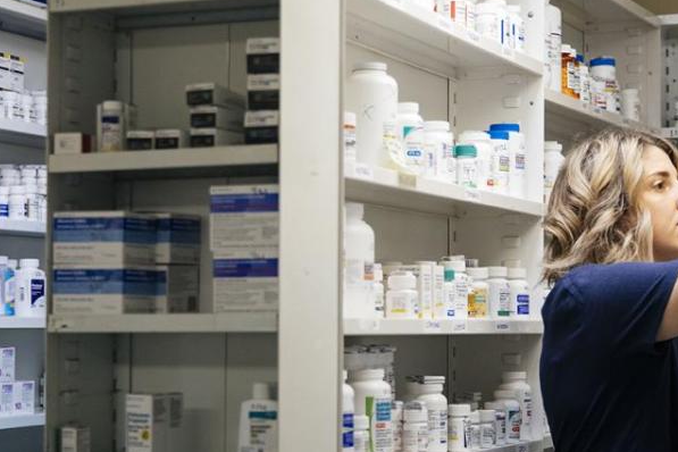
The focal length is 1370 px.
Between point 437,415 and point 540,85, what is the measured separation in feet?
4.13

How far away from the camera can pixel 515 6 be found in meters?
4.51

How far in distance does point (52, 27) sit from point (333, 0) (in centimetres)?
70

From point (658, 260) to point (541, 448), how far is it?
1.20m

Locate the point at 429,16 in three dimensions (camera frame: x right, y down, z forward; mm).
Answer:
(246, -566, 3727)

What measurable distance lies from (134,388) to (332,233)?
0.74m

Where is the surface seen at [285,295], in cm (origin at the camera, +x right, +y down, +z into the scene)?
(-12, 15, 305)

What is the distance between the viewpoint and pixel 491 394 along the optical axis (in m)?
4.62

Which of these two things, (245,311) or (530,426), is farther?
(530,426)

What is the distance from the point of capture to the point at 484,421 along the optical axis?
13.4 ft

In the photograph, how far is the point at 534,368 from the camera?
4524mm

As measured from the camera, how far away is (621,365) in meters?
3.14

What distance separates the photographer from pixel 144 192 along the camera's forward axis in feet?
11.3

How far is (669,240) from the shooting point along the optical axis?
3.45m

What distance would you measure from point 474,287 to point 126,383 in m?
1.15

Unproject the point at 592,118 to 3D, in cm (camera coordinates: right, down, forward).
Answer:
(96, -41, 522)

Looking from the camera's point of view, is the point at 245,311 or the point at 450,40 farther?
the point at 450,40

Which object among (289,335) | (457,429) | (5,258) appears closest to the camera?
(289,335)

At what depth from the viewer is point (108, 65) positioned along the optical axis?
11.4 feet

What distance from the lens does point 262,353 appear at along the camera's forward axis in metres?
3.28

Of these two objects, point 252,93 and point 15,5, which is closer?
point 252,93

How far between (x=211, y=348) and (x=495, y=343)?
59.6 inches

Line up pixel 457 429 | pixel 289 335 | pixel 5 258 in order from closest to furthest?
1. pixel 289 335
2. pixel 457 429
3. pixel 5 258
